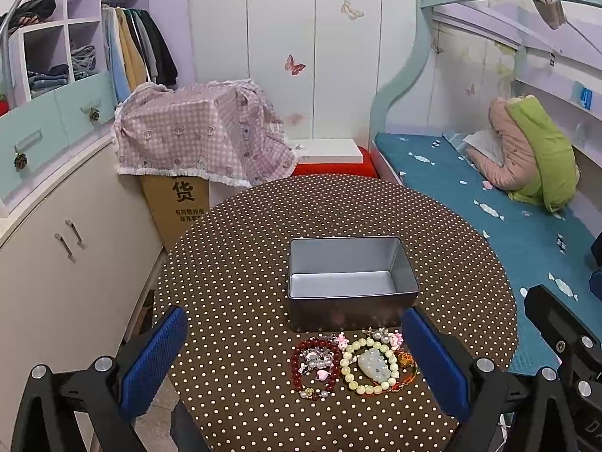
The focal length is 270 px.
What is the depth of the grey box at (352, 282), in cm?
34.0
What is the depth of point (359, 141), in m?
1.699
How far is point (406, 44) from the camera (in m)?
1.244
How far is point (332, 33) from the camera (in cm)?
124.4
